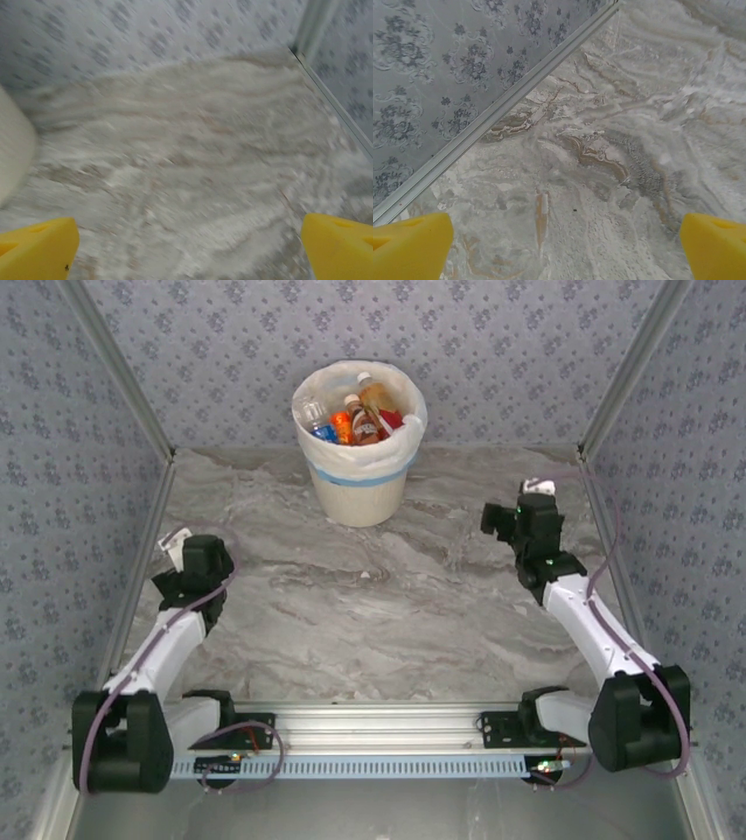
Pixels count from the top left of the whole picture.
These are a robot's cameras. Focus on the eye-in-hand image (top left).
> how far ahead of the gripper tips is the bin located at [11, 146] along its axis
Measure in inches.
It's 8.0in.
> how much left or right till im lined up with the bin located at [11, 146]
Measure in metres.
Around 0.237m to the left.
